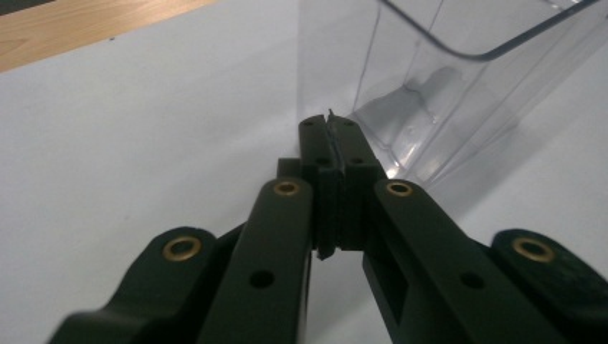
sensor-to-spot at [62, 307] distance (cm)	12
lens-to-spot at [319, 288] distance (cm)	13
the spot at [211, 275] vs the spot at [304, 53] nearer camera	spot at [211, 275]
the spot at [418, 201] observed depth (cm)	8
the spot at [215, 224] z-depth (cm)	15
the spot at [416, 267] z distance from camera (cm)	6
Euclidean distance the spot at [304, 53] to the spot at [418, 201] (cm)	16
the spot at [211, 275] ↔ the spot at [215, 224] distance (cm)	9
